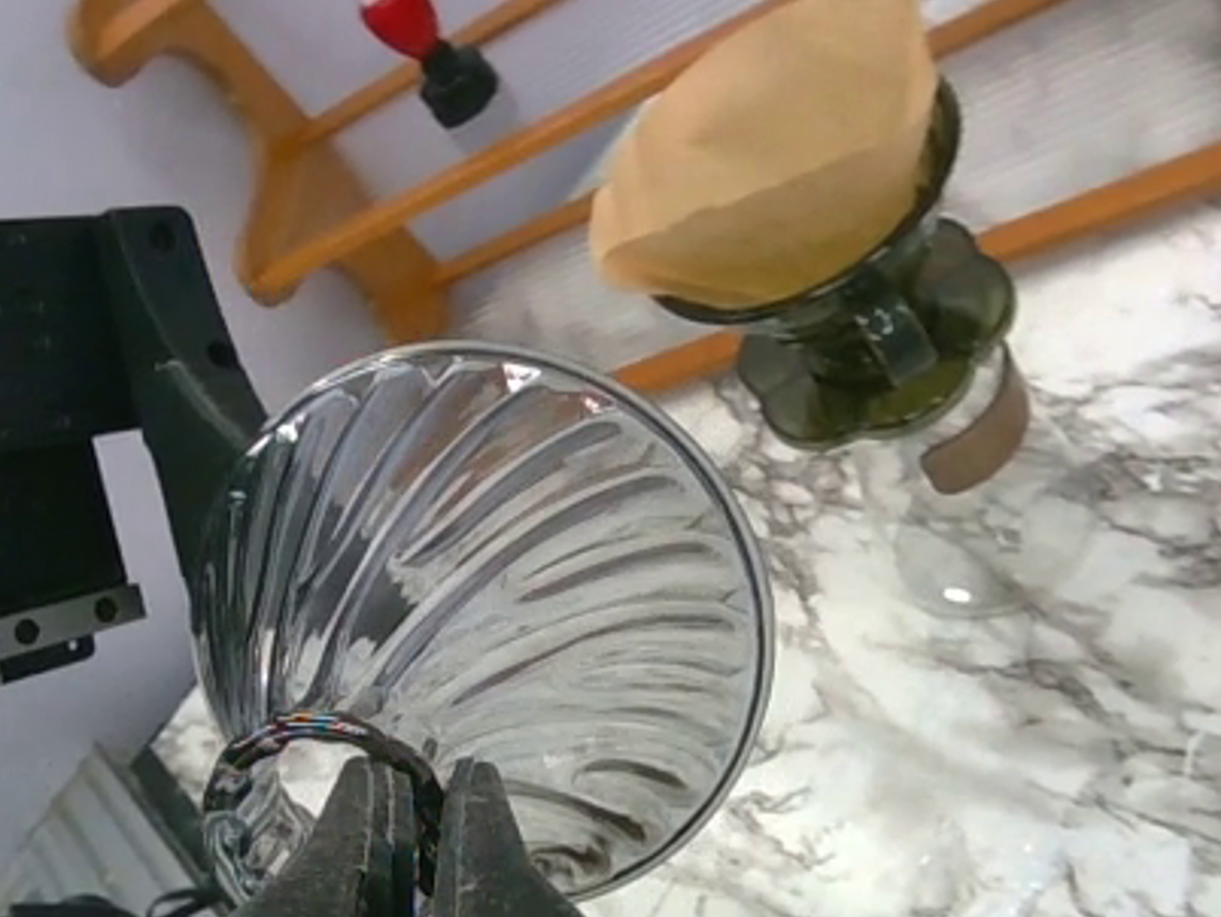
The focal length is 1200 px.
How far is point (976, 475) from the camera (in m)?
0.431
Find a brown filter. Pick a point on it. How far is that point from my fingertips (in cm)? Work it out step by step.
Where the fingertips would meet: pixel (433, 790), depth: about 14.9 cm
Brown filter: pixel (763, 171), depth: about 34.4 cm
Ahead = object depth - fingertip depth = 34.4 - 14.9 = 19.5 cm
Right of the fingertips: about 8.8 cm
Down from the fingertips: about -15.4 cm
Total distance = sqrt(ahead^2 + right^2 + down^2) = sqrt(19.5^2 + 8.8^2 + (-15.4)^2) = 26.4 cm
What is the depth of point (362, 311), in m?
0.818
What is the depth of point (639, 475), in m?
0.193
